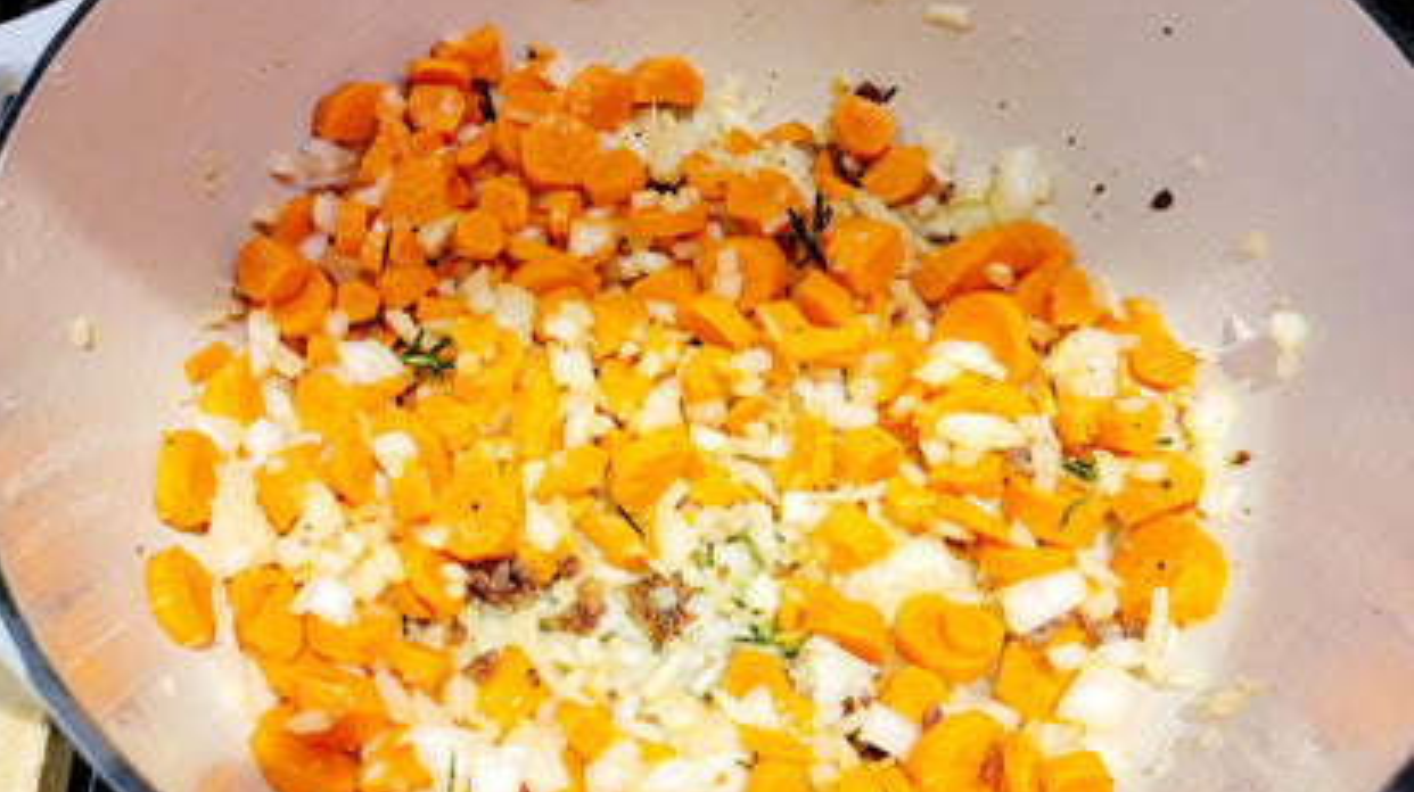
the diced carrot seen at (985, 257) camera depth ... 319mm
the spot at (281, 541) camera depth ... 290mm
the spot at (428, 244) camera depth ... 319mm
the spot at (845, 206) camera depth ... 329mm
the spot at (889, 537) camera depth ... 295mm
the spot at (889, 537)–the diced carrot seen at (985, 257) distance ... 60mm
